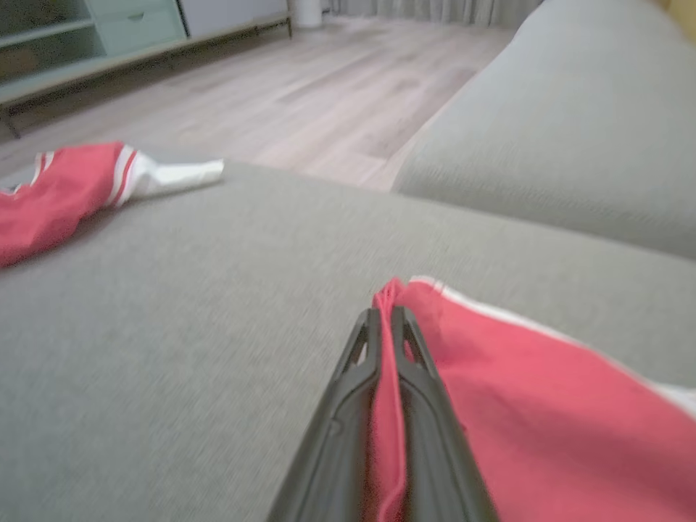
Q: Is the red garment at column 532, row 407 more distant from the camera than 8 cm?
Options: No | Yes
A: Yes
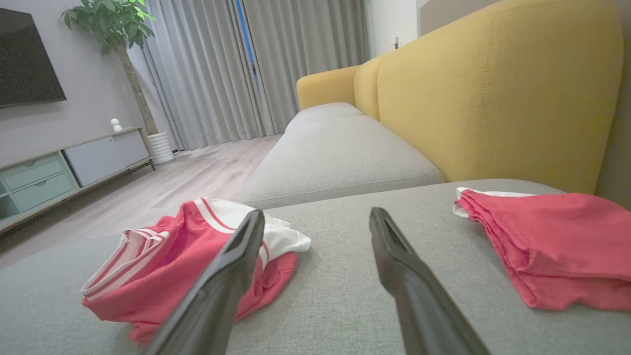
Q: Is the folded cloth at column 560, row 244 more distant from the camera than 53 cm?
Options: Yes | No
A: No
